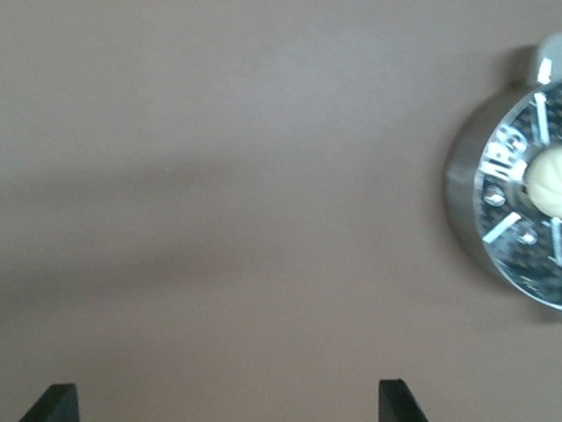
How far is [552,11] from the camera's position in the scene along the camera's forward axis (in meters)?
0.537

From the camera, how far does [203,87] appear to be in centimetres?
52.8

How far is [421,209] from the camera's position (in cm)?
56.6

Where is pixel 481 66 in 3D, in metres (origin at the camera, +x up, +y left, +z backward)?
(0.154, -0.212, -0.543)

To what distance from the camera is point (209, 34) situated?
51.9 cm

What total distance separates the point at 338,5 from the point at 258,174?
0.193 m

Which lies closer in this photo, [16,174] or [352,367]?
[16,174]

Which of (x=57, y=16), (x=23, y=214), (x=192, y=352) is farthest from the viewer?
(x=192, y=352)

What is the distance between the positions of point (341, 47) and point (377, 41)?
0.124 ft

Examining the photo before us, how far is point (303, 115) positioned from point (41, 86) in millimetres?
275

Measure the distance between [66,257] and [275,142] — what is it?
10.25 inches

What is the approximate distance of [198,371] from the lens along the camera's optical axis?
582mm

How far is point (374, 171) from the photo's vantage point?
0.555 meters

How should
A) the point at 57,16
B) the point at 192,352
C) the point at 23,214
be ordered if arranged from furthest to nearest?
the point at 192,352
the point at 23,214
the point at 57,16

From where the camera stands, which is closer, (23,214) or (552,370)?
(23,214)

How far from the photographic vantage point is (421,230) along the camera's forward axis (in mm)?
571

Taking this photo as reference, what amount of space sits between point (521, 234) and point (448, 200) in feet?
0.326

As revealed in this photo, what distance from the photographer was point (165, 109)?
0.529m

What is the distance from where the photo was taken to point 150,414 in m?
0.588

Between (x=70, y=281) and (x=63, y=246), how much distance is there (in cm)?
4.1

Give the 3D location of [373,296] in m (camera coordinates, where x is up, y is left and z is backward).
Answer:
(-0.096, -0.104, -0.580)

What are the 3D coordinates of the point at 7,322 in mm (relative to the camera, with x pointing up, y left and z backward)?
(-125, 306, -558)
